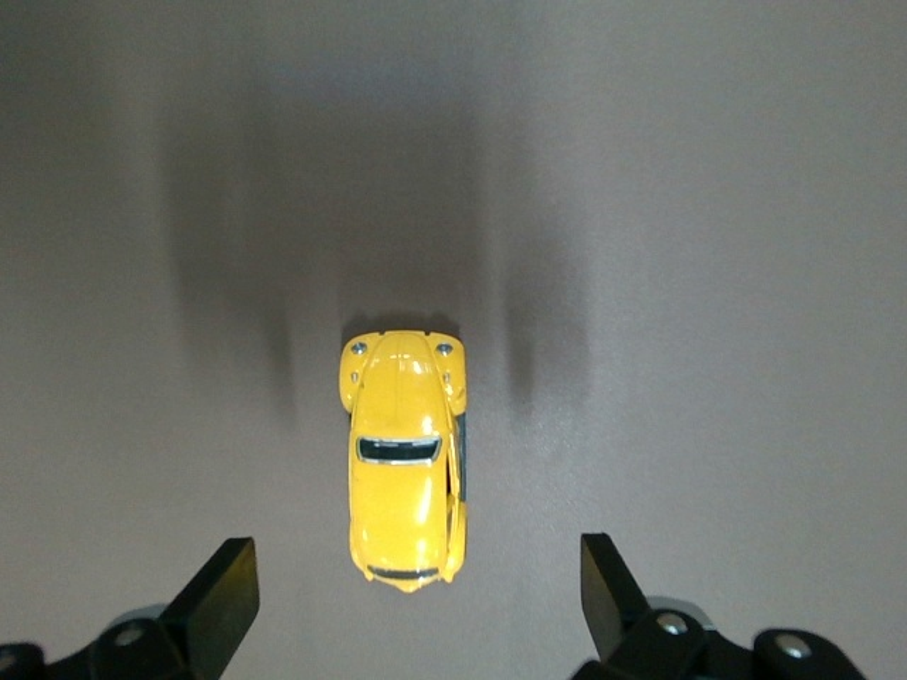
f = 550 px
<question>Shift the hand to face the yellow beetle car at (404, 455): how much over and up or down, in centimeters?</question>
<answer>Left: 0.6 centimeters, then up: 2.1 centimeters.</answer>
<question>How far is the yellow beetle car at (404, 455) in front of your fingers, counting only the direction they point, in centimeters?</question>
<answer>1.7 centimeters.</answer>
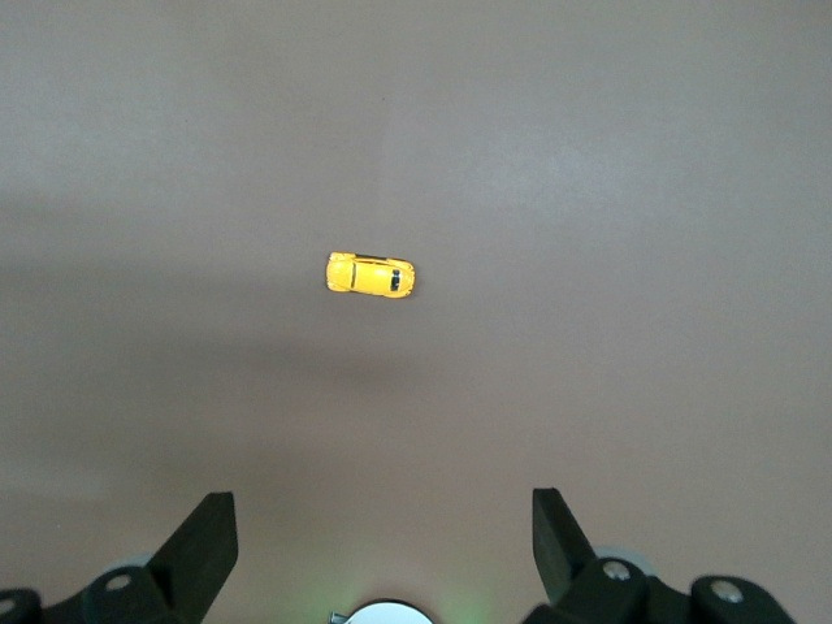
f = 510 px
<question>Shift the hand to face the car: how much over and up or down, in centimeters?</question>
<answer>Left: 4.0 centimeters, then up: 5.5 centimeters.</answer>
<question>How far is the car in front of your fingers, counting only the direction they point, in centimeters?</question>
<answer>42.3 centimeters.</answer>
